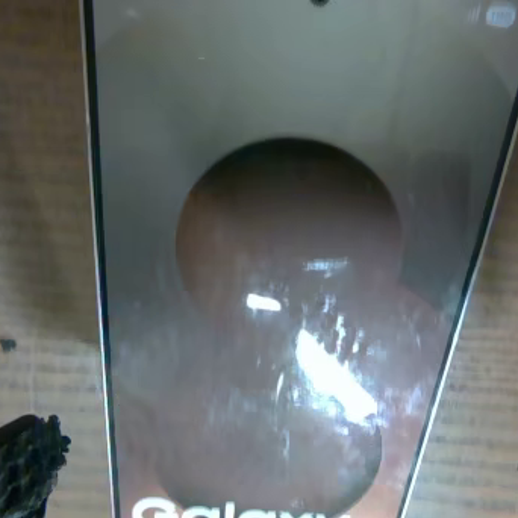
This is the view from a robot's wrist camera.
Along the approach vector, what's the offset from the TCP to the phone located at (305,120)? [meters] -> 0.023 m.
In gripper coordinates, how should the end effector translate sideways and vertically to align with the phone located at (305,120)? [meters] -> 0.003 m right, 0.058 m up.
